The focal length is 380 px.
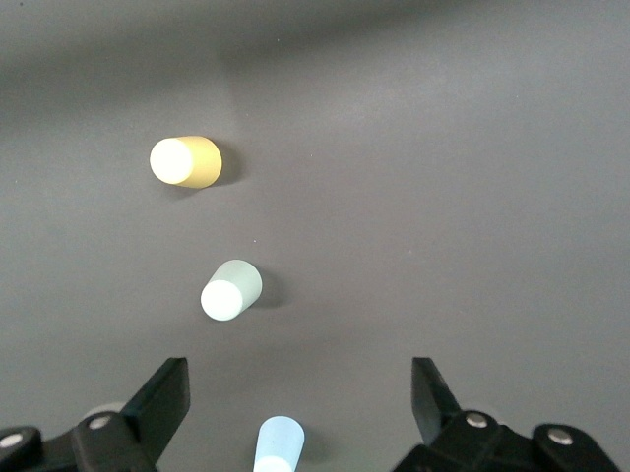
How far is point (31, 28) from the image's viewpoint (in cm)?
54.1

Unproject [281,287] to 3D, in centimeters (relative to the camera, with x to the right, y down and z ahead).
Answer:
(-5.6, 7.8, 59.0)

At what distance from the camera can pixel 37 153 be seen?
57.1cm

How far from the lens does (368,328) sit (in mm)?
595

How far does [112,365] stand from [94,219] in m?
0.242

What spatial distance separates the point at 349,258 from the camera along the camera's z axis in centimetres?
57.7

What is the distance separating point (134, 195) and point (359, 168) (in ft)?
1.121

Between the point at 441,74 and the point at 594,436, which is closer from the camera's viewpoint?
the point at 441,74

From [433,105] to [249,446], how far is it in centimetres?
61.7

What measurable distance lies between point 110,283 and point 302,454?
1.389ft

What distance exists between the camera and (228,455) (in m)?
0.644

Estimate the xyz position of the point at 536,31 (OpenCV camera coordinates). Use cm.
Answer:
(29.8, -28.0, 51.2)

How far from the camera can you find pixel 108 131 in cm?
56.1

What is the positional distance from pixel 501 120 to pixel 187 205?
0.472 m

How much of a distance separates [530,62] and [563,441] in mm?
566

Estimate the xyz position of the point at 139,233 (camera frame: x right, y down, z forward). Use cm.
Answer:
(-27.5, -0.6, 58.5)

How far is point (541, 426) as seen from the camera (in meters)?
0.104

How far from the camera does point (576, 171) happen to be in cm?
54.0

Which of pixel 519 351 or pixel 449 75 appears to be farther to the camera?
pixel 519 351

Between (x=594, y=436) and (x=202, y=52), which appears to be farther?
(x=594, y=436)

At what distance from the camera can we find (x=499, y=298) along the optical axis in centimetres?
57.7
